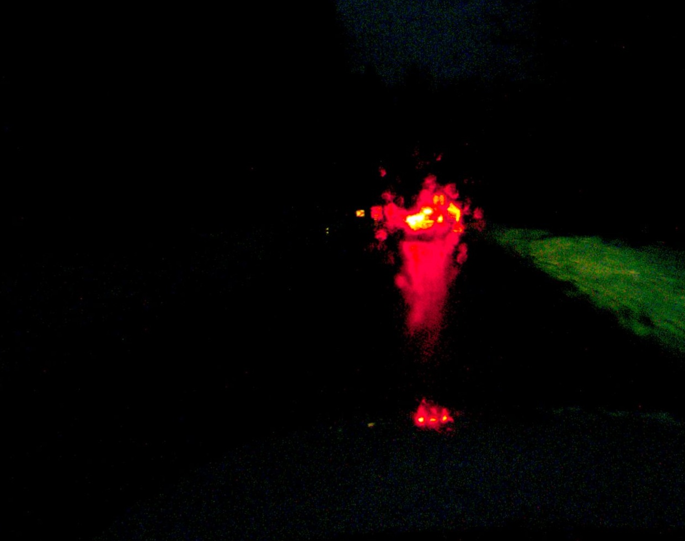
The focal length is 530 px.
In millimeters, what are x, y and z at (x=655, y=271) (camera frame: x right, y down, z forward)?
(5913, 132, 9327)

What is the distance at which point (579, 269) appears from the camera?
1076 cm

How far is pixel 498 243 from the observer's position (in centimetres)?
1983

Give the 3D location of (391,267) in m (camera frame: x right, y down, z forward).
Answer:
(1.18, -0.04, 13.68)

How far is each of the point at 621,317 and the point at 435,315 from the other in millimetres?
2517

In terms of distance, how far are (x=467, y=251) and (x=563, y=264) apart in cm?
522

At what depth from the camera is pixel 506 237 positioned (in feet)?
69.0

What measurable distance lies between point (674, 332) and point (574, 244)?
29.4ft

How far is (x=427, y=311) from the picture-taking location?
25.6ft

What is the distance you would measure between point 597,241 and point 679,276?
18.6ft

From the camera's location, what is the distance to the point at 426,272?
1225cm

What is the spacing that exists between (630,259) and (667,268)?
1.43m

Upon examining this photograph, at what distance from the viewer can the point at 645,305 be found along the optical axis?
22.6ft

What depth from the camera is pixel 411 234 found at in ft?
86.4

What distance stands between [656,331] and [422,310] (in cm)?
326

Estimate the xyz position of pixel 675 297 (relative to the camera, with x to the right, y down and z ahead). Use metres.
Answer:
(4.81, 0.49, 7.08)

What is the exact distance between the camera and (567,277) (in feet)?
32.7

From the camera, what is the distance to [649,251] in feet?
36.6
